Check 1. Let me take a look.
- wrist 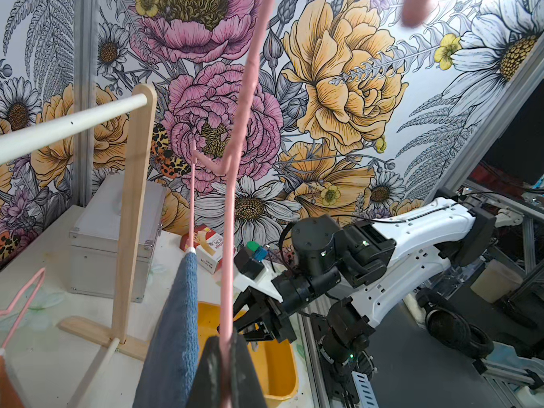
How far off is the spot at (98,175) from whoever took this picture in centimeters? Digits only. 75.8
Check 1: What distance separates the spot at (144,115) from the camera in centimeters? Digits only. 28.9
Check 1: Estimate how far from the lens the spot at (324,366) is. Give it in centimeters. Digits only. 64.8
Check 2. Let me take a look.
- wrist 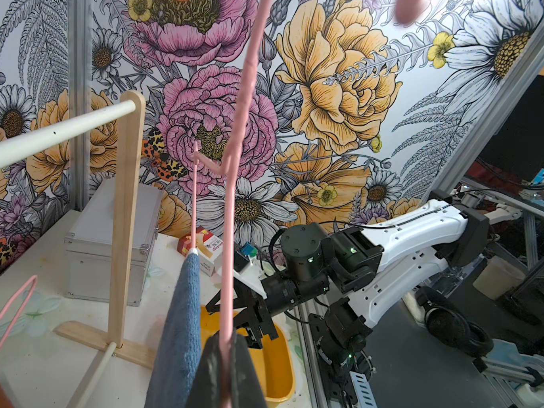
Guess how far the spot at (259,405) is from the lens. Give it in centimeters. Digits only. 6.4
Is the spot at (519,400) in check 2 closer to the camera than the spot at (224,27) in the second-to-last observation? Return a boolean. False
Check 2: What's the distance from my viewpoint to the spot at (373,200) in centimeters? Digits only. 87.6
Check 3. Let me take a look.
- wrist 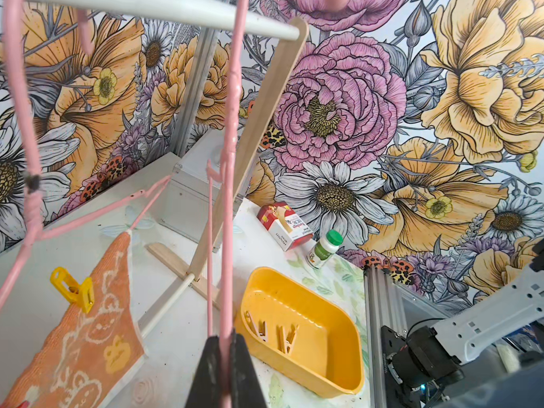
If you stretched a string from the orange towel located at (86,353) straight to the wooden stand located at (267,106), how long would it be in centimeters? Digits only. 36.3
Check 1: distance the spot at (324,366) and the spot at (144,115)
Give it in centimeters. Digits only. 63.2
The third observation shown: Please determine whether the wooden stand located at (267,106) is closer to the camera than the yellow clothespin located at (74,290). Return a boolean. False
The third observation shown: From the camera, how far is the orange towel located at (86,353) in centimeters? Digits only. 28.8
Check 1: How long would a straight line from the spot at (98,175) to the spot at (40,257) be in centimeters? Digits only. 28.9
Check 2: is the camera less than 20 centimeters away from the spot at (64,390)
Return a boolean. False
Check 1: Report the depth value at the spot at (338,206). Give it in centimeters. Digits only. 87.6
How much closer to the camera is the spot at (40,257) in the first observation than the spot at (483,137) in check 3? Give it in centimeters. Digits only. 14.6
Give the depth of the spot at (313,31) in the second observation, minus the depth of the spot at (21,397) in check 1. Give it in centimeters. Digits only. 40.0
